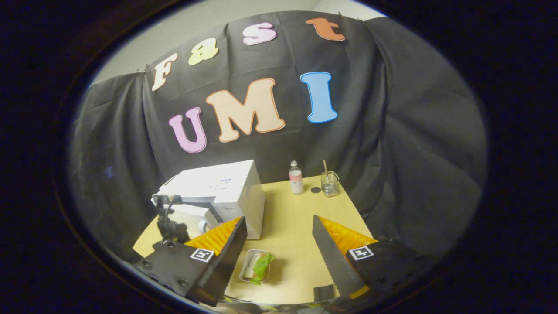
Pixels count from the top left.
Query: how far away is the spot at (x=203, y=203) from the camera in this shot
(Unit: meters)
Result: 0.384 m or so.
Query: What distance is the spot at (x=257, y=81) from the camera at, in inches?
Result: Close to 22.5 in.
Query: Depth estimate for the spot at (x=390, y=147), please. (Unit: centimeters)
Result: 62.7 cm from the camera.
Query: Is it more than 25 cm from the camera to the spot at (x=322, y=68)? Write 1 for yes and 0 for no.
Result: 1
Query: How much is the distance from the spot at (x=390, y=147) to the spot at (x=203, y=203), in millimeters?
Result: Roughly 957 mm.
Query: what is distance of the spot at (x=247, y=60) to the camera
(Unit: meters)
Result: Approximately 0.522 m.
